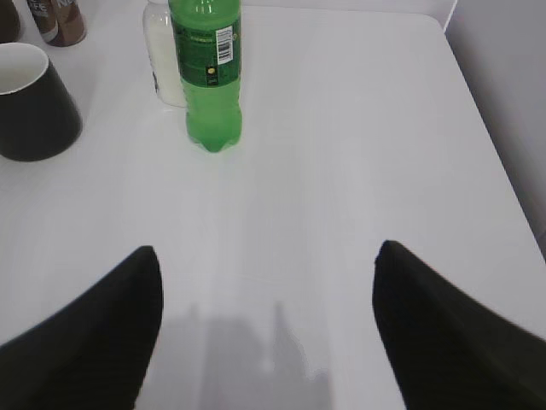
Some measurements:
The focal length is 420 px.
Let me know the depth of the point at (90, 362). 8.0 centimetres
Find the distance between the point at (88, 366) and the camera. 7.9 centimetres
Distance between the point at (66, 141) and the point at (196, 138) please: 13.5 centimetres
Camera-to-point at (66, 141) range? 43.7 centimetres
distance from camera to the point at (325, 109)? 49.7 centimetres
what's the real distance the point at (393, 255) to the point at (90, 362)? 7.4 centimetres
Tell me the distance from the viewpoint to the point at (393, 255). 10.9 centimetres
